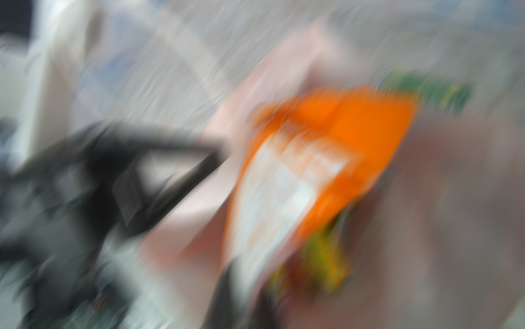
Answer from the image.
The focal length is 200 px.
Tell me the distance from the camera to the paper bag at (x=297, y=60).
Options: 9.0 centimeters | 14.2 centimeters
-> 14.2 centimeters
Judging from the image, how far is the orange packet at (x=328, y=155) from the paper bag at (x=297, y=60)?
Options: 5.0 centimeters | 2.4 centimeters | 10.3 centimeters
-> 10.3 centimeters
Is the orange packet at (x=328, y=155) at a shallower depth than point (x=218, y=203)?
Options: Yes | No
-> Yes
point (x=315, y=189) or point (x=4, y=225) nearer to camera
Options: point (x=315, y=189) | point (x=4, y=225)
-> point (x=315, y=189)
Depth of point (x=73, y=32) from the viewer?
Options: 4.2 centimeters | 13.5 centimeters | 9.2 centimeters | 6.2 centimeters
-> 9.2 centimeters
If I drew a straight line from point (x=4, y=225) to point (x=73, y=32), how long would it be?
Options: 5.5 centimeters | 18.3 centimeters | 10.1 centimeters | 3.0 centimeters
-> 10.1 centimeters
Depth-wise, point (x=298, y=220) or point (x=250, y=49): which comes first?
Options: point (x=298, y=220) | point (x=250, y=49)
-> point (x=298, y=220)
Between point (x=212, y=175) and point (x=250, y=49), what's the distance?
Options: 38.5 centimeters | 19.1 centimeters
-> 38.5 centimeters
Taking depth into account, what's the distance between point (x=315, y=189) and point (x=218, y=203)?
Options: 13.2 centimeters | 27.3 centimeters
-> 13.2 centimeters
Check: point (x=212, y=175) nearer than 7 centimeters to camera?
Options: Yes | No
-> No
